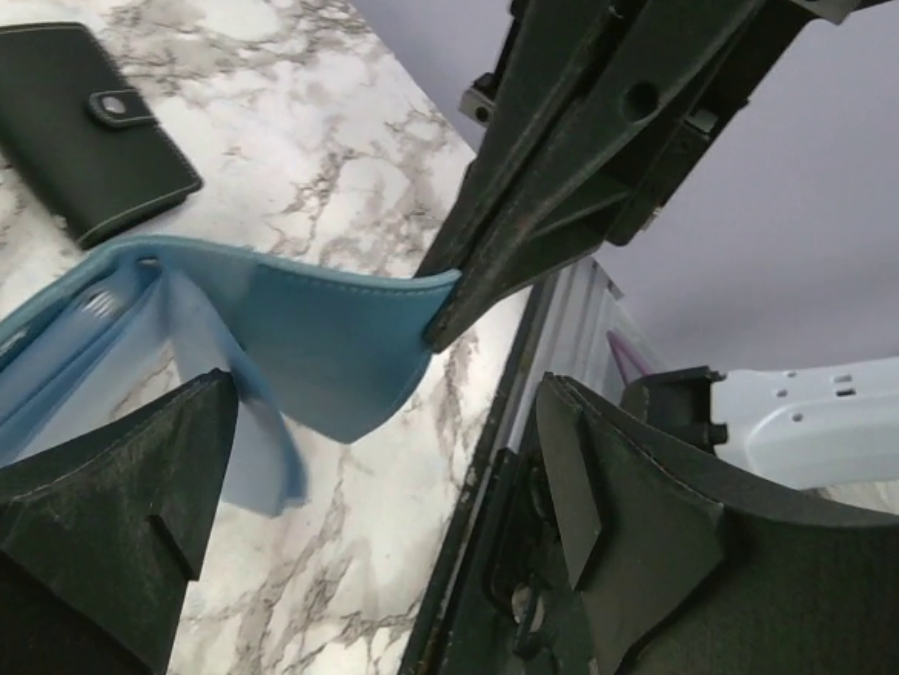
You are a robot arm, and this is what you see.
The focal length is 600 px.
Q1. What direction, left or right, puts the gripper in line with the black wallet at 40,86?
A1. Left.

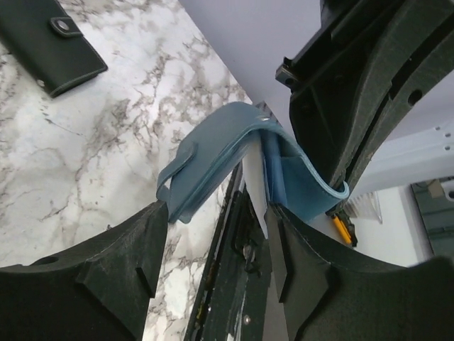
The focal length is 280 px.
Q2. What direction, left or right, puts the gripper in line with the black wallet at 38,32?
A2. Left.

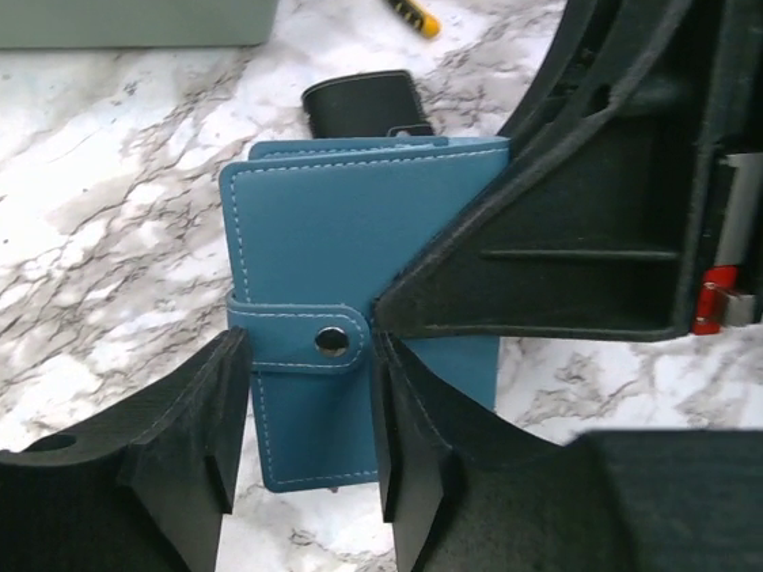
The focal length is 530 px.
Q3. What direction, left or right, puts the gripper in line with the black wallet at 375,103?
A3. Right.

